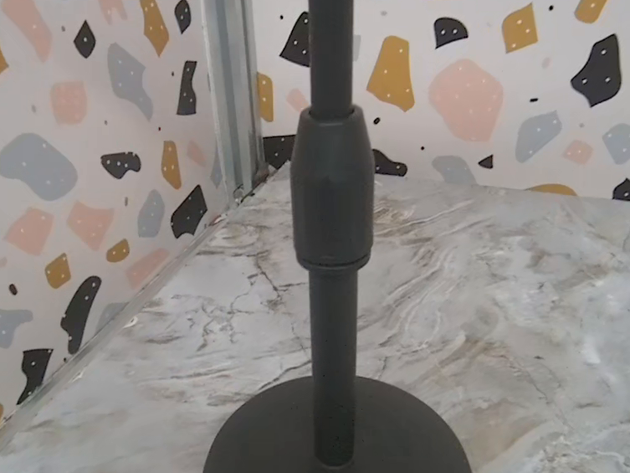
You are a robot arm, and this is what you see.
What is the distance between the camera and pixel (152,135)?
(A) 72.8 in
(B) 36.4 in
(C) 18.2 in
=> (C)
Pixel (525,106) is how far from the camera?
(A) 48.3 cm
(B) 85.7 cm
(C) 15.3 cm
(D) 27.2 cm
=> (A)
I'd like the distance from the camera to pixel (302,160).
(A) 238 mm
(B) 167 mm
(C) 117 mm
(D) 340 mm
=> (B)
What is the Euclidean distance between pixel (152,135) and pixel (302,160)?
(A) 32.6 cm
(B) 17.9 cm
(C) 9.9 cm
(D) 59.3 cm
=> (A)
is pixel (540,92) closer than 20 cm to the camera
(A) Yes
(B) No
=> (B)
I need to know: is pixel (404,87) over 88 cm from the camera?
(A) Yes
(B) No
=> (B)
